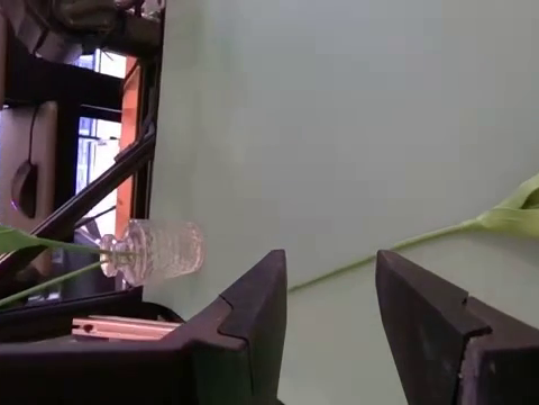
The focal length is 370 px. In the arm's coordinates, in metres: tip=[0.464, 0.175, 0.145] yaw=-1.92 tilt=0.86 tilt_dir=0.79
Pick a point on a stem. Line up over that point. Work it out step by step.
Stem: pixel (431, 234)
Going straight down, the gripper lands at: (504, 229)
Offset right in the picture ≈ -0.046 m
Offset up in the picture ≈ -0.008 m
Picture right, in the arm's axes = (cos(yaw), sin(yaw)) = (cos(-1.92), sin(-1.92)) = (-0.342, -0.940)
Picture up, in the arm's axes = (-sin(yaw), cos(yaw)) = (0.940, -0.342)
Move = offset right × picture right + offset up × picture up = -0.046 × (-0.342, -0.940) + (-0.008) × (0.940, -0.342) = (0.008, 0.046) m
Target = tip + move = (0.464, 0.175) + (0.008, 0.046) = (0.472, 0.221) m
Distance to move = √(0.008² + 0.046²) = 0.047 m
Lined up already (within 0.02 m)? 0.047 ≥ 0.02, so no
